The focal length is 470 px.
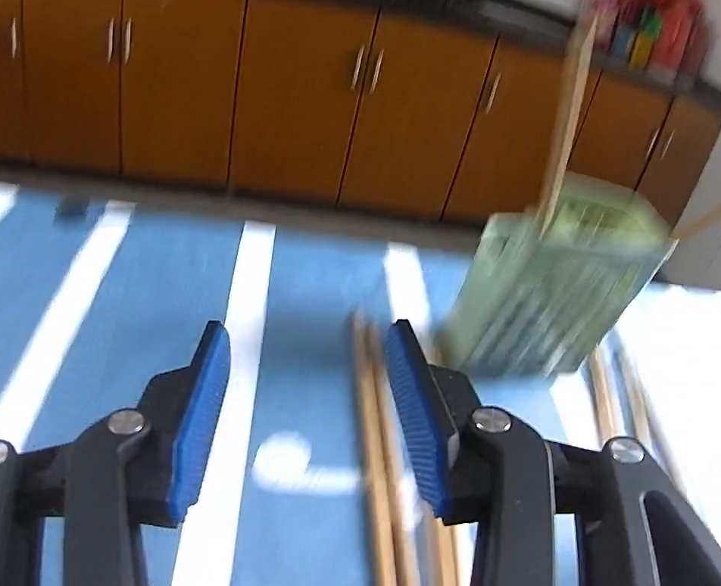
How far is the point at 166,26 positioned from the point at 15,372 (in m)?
1.244

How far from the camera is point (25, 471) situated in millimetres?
66

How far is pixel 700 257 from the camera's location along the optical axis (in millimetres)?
1641

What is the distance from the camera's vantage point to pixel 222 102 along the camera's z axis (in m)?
1.300

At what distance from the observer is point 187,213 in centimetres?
143.7

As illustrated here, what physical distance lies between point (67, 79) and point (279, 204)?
867 mm

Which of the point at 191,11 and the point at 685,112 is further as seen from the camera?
the point at 685,112

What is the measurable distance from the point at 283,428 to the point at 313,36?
1.220m

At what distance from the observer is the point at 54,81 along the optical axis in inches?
45.77

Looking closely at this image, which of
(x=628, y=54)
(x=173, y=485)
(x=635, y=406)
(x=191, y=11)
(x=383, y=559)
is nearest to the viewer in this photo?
(x=173, y=485)

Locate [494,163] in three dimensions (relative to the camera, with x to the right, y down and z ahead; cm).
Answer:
(47.5, -43.3, 152.8)

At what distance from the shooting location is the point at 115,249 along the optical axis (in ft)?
1.173

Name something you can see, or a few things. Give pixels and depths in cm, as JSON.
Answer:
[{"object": "blue striped tablecloth", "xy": [130, 318], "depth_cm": 31.4}, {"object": "green slotted utensil holder", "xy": [554, 288], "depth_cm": 27.4}]

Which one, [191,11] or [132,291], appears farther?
[191,11]

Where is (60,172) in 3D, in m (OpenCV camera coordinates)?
(-1.114, -0.420, 1.432)

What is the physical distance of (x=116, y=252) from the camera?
35.5 cm

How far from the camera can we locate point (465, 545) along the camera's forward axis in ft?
0.817

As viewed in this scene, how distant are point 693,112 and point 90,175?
236.3 centimetres
